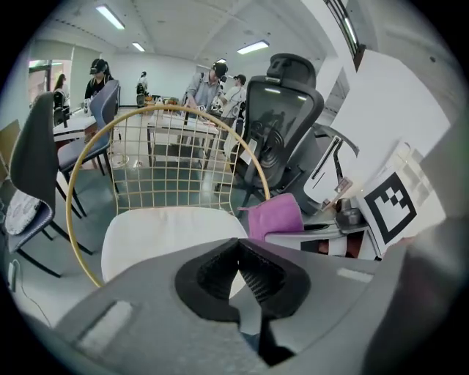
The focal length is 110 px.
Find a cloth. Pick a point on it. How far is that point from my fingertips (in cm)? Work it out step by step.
Where the fingertips would meet: pixel (244, 236), depth ≈ 11.0 cm
Cloth: pixel (275, 218), depth ≈ 16.0 cm
Ahead = object depth − fingertip depth = 16.0 − 11.0 = 5.0 cm
Right of the fingertips ≈ 5.2 cm
Down from the fingertips ≈ -0.2 cm
Straight-line distance = √(ahead² + right² + down²) = √(5.0² + 5.2² + (-0.2)²) = 7.2 cm
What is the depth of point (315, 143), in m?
1.07
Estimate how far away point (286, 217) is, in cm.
15.5
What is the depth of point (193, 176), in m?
1.20
